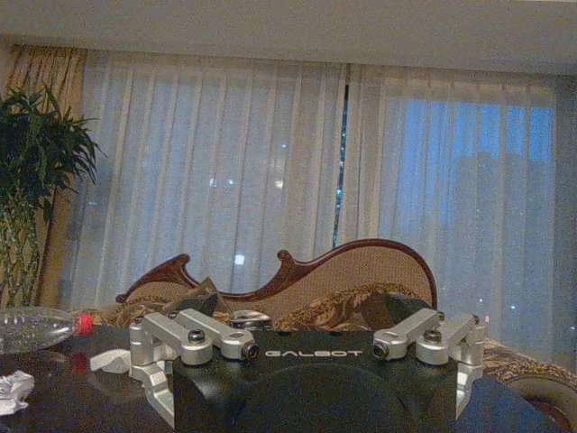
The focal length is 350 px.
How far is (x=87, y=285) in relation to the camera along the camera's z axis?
2649 mm

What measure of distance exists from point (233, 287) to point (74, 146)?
1362 mm

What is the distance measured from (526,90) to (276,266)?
224.7 centimetres

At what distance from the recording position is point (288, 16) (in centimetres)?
198.7

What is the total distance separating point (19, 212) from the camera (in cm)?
194.8

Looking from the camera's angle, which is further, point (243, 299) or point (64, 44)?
point (64, 44)

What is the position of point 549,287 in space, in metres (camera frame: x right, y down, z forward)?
(1.800, 0.465, 2.373)

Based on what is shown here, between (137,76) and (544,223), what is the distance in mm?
3215

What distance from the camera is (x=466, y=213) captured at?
98.55 inches

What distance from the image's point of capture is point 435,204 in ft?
8.305

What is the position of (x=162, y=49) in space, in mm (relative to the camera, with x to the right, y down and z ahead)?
(-877, -1225, 2528)

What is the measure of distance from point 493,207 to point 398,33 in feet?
4.487

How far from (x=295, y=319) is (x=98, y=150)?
2085 millimetres

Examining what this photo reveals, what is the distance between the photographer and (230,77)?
271.8 cm

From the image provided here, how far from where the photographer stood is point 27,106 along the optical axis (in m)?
1.896

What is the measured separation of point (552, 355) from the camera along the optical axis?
7.597ft

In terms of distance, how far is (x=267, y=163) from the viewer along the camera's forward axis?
8.672 feet

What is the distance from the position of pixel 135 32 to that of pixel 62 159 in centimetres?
98.3

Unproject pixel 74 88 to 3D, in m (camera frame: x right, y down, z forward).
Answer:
(-1.626, -1.008, 2.709)

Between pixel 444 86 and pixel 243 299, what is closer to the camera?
pixel 243 299

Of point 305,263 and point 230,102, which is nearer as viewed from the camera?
point 305,263
